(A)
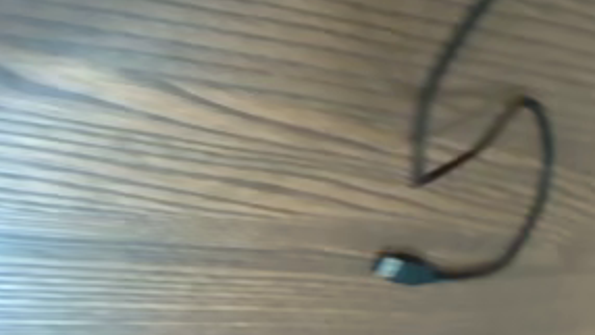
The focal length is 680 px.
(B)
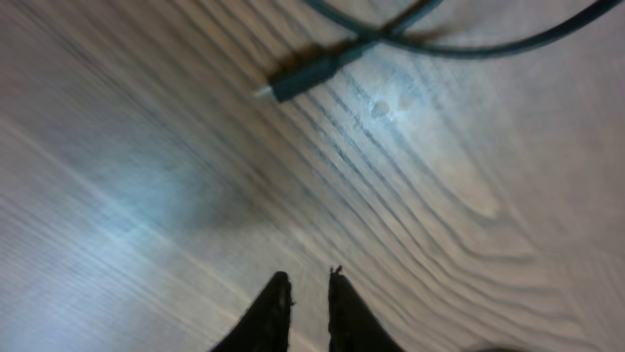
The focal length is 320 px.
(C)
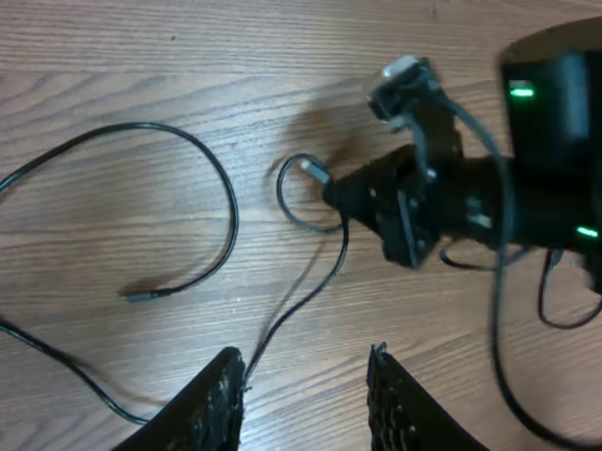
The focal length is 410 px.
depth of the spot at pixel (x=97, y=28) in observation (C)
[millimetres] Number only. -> 329
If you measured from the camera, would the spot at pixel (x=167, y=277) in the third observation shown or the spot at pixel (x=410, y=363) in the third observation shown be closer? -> spot at pixel (x=167, y=277) in the third observation shown
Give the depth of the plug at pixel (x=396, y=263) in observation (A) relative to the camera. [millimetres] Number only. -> 379
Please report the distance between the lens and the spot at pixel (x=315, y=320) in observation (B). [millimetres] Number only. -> 168
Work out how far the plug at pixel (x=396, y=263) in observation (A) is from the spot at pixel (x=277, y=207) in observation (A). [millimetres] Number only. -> 90
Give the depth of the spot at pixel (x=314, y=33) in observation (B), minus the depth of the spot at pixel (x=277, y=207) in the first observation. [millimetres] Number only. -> -214
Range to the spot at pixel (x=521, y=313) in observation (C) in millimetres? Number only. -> 488
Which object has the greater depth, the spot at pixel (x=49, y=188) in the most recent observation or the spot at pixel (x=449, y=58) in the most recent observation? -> spot at pixel (x=449, y=58) in the most recent observation
